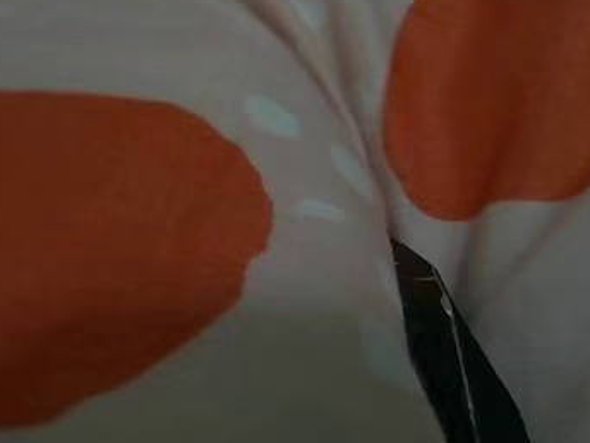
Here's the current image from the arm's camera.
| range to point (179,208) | 71 mm |
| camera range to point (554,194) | 87 mm |
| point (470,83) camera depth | 100 mm |
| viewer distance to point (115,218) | 69 mm |
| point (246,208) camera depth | 72 mm |
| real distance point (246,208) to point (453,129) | 40 mm |
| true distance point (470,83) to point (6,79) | 62 mm |
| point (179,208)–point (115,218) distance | 6 mm |
